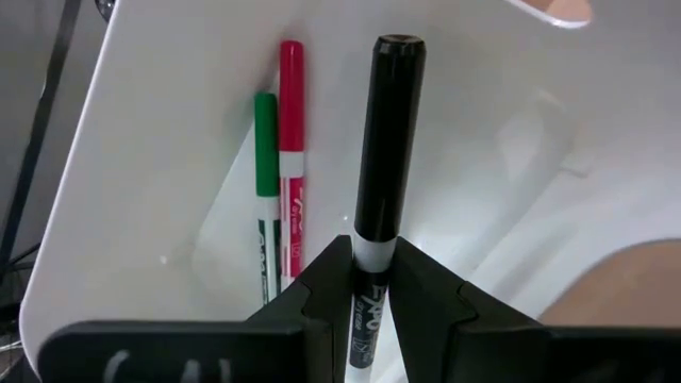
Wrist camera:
**Question:** how much do we translate the arm in the plane at right angles to the fingers to target the red marker @ <292, 149>
Report lengths in cm.
**Answer:** left by 3.3 cm; up by 2.2 cm

**Question:** How far must the arm move sideways so the gripper is aligned with the green marker @ <266, 160>, in cm?
**Answer:** left by 4.5 cm

**Question:** Please identify which of the white bin @ <149, 138> and the black marker @ <385, 149> is closest to the gripper fingertips.
**Answer:** the black marker

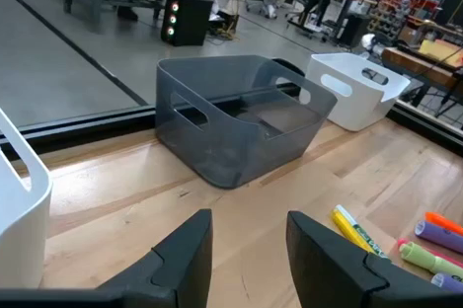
**Question:** how much do we translate the arm in the plane at right angles to the fingers to target the yellow marker @ <357, 231>
Report lengths in cm.
**Answer:** right by 11.9 cm; down by 10.8 cm

